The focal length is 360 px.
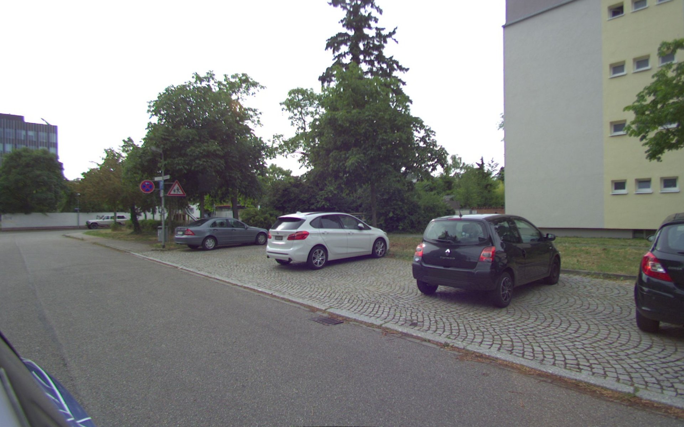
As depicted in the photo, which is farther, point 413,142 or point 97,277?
point 413,142

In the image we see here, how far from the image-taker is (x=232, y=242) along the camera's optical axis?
53.6 ft

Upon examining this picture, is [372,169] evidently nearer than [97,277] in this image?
No

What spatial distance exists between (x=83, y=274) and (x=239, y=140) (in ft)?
38.3

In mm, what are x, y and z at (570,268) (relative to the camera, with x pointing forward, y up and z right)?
(8128, -1262, 5337)

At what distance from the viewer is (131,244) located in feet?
65.2

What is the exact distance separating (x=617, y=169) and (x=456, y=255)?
1612 centimetres

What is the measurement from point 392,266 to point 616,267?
5169mm

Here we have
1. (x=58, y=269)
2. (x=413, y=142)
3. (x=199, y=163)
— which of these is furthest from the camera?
(x=199, y=163)

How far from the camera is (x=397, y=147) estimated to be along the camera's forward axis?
46.9ft

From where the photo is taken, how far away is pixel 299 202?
28.7 m

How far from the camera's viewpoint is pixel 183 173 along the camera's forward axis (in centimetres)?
1619

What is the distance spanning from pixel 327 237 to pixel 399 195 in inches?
539

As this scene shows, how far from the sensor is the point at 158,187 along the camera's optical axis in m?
19.2

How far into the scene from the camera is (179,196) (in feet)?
56.2

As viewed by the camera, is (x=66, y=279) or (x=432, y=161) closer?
(x=66, y=279)

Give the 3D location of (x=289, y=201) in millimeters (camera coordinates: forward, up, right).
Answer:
(29371, 854, -3889)

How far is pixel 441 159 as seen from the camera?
554 inches

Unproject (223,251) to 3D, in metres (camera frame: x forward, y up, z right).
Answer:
(15.69, -1.66, -5.01)

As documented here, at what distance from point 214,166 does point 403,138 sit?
8.73 metres

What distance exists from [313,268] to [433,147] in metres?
7.65

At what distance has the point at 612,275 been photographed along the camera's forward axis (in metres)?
7.55

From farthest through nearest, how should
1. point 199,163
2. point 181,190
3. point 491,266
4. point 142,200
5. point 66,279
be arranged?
1. point 142,200
2. point 181,190
3. point 199,163
4. point 66,279
5. point 491,266
